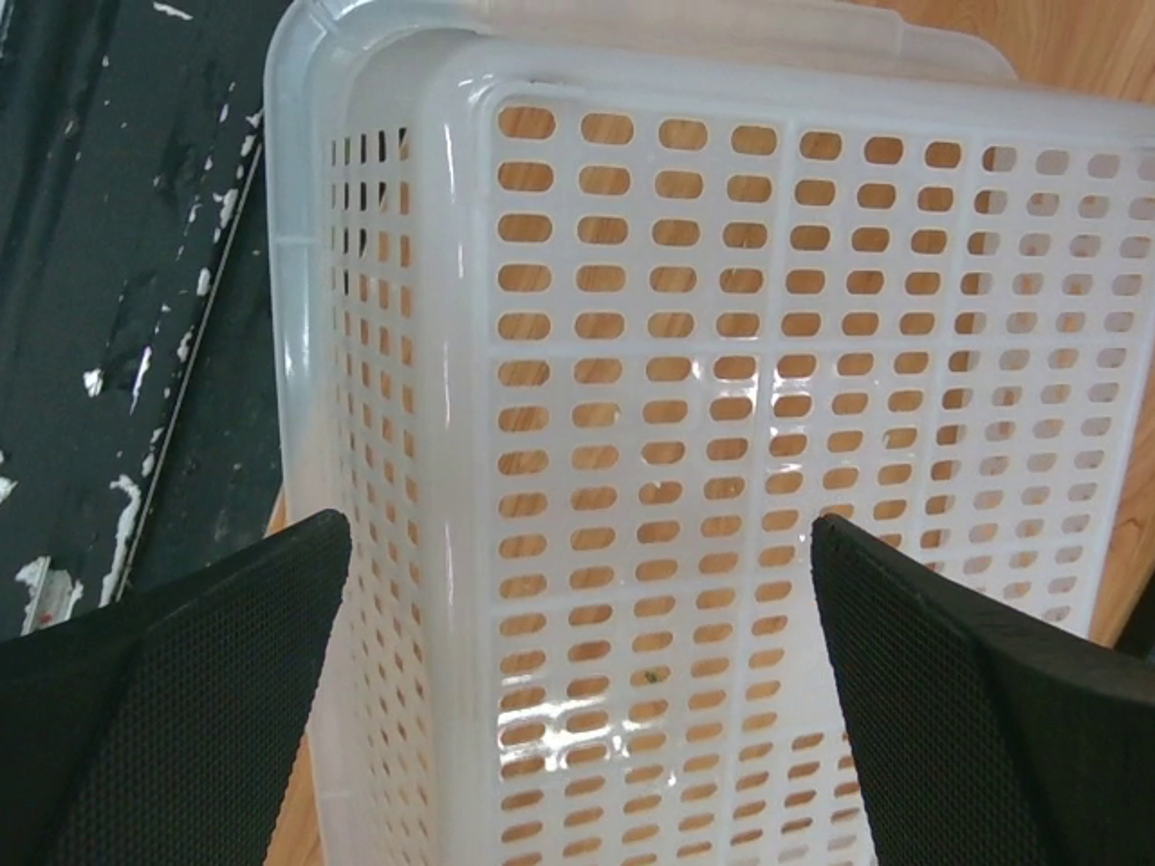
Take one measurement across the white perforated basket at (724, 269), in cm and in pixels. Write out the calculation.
True span ≈ 25.0 cm
Edges: (282, 433), (1130, 433)
Span in pixels = 1130 - 282 = 848 px
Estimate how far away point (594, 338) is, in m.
0.161
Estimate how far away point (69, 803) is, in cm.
7.3
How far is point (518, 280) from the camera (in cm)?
15.3
